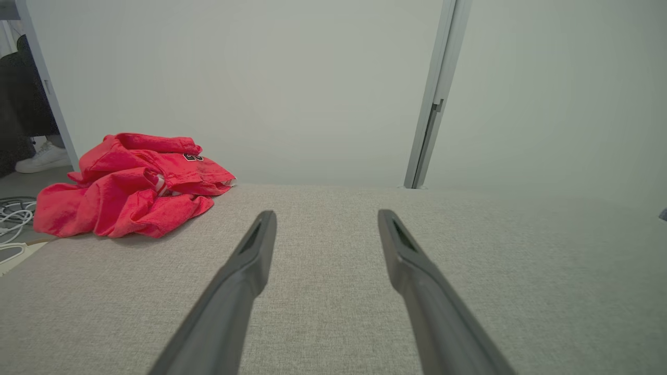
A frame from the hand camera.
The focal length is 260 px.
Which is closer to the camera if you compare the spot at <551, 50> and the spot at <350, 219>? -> the spot at <350, 219>
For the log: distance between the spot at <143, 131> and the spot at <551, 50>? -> 1083mm
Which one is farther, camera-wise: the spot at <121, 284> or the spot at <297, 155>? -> the spot at <297, 155>
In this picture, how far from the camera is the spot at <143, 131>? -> 670mm
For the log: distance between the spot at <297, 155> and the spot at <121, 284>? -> 528mm
